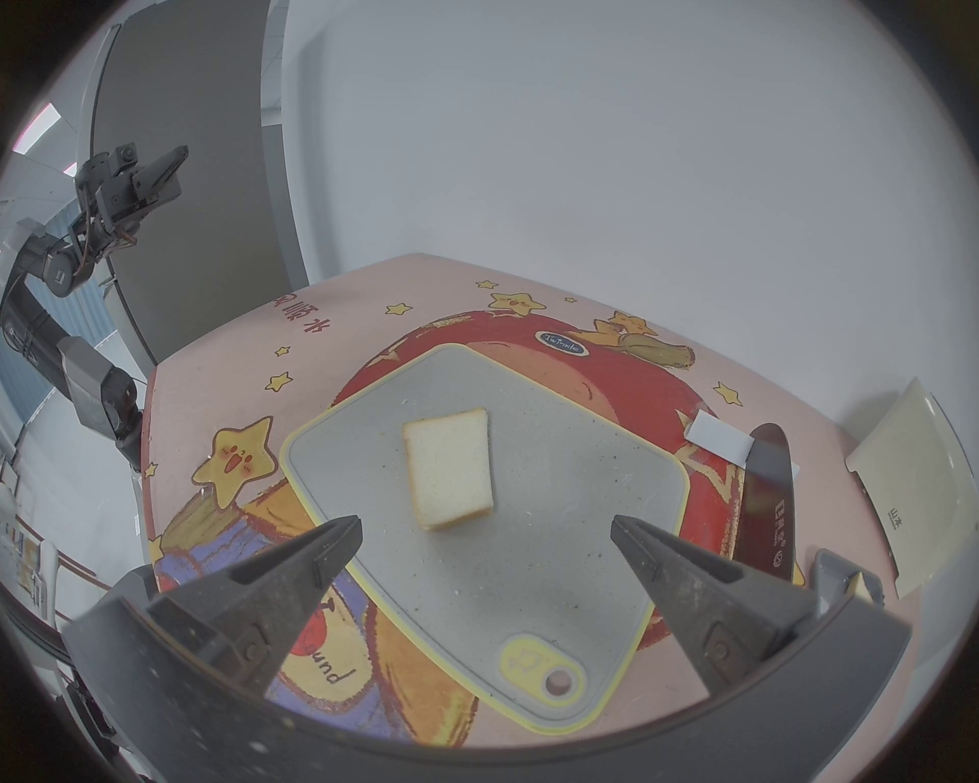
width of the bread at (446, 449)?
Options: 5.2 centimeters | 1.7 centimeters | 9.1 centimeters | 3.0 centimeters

5.2 centimeters

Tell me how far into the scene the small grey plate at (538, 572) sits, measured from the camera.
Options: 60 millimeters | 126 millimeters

126 millimeters

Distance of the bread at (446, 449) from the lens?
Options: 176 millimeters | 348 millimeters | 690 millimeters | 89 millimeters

176 millimeters

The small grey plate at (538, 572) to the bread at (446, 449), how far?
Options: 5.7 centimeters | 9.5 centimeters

9.5 centimeters

